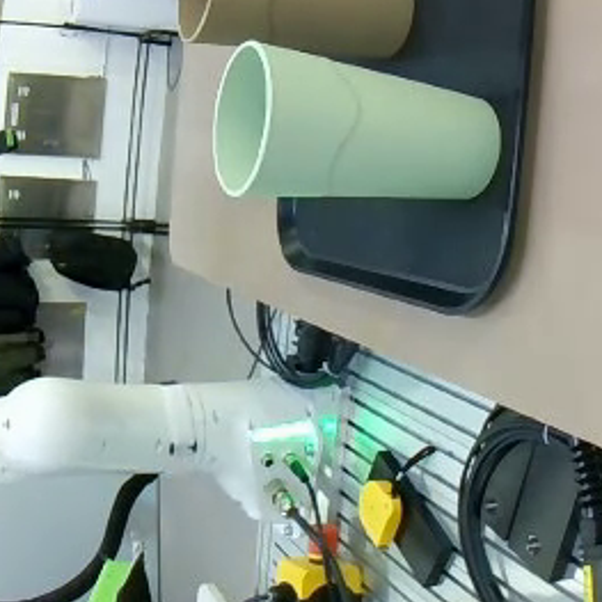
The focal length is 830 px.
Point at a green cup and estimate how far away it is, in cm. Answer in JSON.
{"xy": [355, 136], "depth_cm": 44.2}
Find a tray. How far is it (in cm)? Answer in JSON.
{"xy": [456, 227], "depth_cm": 53.8}
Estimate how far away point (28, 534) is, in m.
4.110
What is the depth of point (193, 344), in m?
3.796
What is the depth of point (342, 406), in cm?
97.9
